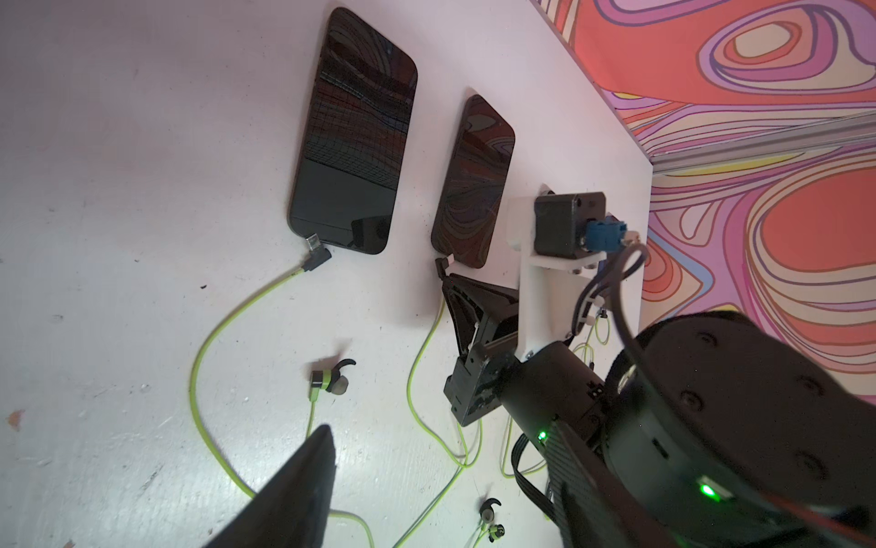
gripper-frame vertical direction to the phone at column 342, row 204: up
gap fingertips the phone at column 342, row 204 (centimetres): 16.3
